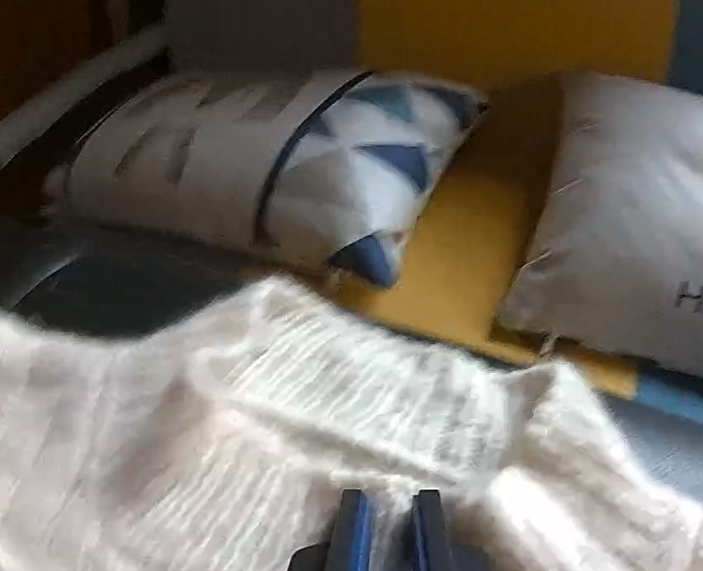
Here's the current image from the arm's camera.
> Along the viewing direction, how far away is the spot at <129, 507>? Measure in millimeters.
about 118 mm
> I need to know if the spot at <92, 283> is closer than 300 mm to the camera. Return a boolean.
true
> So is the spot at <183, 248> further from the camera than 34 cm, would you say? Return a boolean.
true
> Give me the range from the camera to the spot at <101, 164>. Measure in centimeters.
about 54.6 cm
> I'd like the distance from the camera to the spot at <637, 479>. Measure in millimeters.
about 102 mm
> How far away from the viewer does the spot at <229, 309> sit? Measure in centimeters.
about 15.5 cm
